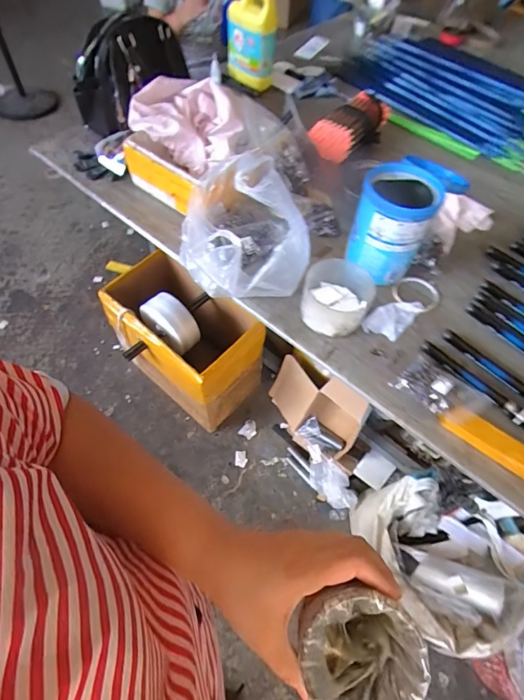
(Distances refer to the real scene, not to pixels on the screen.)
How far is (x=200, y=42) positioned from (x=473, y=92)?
94.7cm

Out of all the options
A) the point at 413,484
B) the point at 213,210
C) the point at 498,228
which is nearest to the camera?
the point at 213,210

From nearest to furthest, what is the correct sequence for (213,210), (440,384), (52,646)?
(52,646), (440,384), (213,210)

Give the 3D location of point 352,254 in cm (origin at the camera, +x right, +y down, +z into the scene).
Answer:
(16.7, -17.5, 72.3)

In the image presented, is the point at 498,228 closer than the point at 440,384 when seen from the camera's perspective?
No

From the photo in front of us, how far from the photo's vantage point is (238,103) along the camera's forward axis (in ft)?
2.524

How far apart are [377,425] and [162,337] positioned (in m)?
0.719

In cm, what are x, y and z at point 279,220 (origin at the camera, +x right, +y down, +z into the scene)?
(3.6, -27.4, 82.6)

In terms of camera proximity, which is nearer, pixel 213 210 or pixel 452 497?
pixel 213 210

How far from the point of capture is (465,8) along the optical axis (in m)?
1.360

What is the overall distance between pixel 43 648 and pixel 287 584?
0.513ft

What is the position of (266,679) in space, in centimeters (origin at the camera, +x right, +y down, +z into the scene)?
(1.2, 84.4, 105.2)

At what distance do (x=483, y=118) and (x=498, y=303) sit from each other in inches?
27.29

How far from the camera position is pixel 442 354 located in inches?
25.72

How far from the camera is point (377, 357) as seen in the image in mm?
664

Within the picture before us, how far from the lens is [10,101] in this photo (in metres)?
2.086

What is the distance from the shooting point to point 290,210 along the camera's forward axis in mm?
623

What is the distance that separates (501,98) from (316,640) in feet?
4.949

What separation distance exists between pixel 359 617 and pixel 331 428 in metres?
0.999

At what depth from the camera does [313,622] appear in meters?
0.277

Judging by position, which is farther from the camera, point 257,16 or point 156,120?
point 257,16

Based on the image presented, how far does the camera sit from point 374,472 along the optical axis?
123.8cm

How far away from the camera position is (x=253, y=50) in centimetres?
101.3
